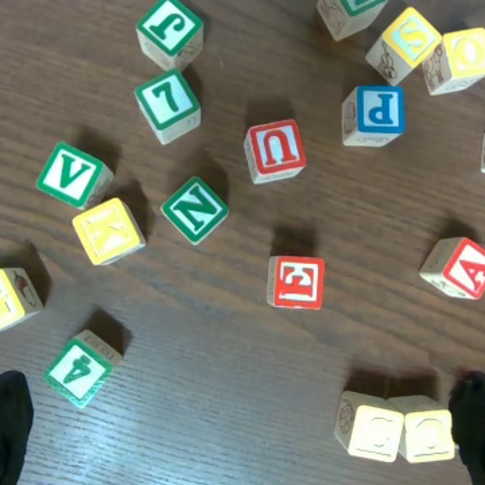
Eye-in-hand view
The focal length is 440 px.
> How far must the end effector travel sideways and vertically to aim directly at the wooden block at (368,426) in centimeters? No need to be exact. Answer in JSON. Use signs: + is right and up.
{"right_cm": 8, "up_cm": -14}
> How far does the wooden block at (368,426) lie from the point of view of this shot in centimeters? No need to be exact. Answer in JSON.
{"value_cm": 26}
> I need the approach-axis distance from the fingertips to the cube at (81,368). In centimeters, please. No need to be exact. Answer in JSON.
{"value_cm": 12}
